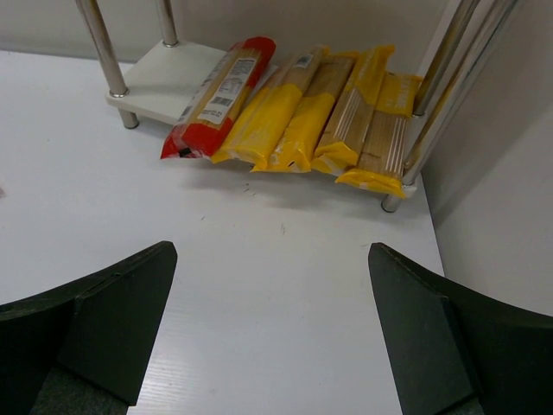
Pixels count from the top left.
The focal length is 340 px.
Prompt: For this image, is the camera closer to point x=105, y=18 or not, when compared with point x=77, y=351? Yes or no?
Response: no

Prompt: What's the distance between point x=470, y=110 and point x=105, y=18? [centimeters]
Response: approximately 67.9 centimetres

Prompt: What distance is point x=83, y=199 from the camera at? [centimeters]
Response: approximately 49.6 centimetres

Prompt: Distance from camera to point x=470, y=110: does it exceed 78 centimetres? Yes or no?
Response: no

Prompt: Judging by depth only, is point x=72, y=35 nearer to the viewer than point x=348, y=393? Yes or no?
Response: no

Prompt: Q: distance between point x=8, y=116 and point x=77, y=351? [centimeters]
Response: approximately 67.7 centimetres

